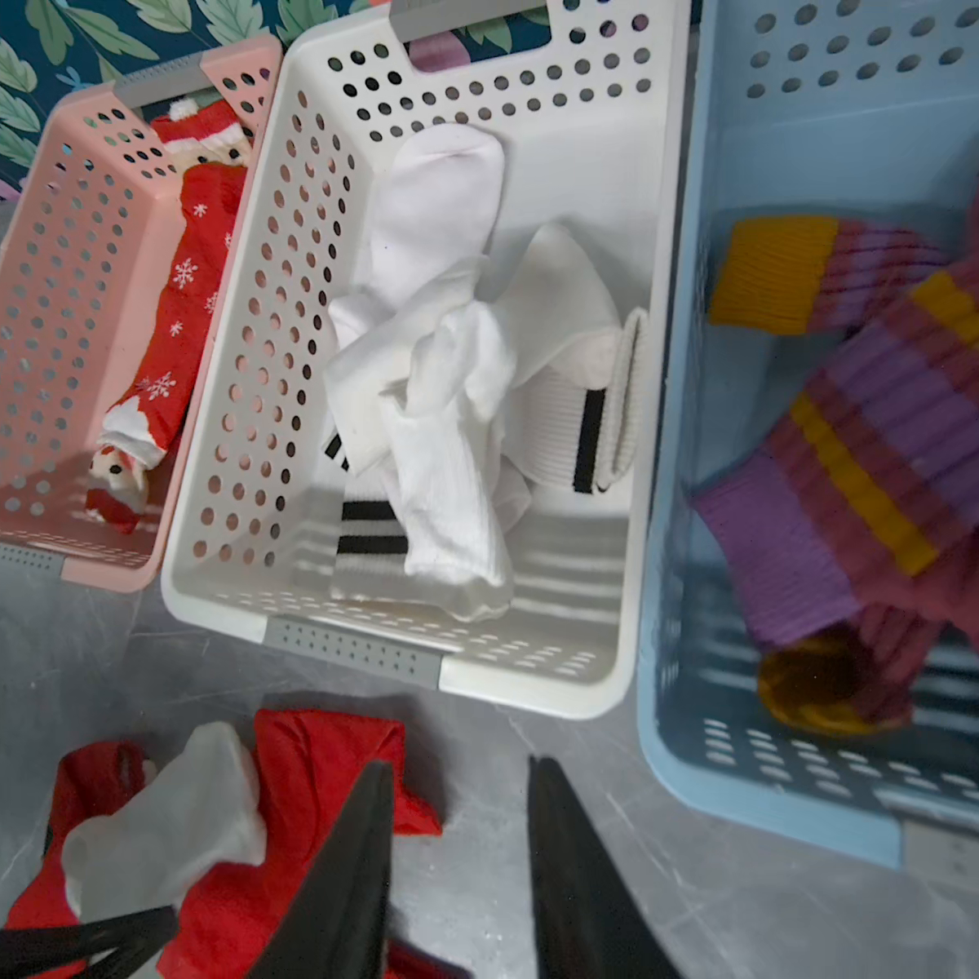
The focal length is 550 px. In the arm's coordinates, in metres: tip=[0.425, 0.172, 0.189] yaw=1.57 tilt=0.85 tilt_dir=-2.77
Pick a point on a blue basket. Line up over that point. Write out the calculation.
Blue basket: pixel (737, 764)
Spot straight below the gripper: (595, 713)
Offset right in the image ≈ 0.051 m
Offset up in the image ≈ -0.007 m
Image right, in the arm's axes = (cos(yaw), sin(yaw)) = (cos(1.57), sin(1.57)) = (0.001, 1.000)
Image up, in the arm's axes = (-sin(yaw), cos(yaw)) = (-1.000, 0.001)
Move = offset right × image right + offset up × image up = 0.051 × (0.001, 1.000) + (-0.007) × (-1.000, 0.001) = (0.007, 0.051) m
Goal = tip + move = (0.425, 0.172) + (0.007, 0.051) = (0.432, 0.223) m
Distance to move = √(0.007² + 0.051²) = 0.051 m
Lined up already (within 0.02 m)? 0.051 ≥ 0.02, so no
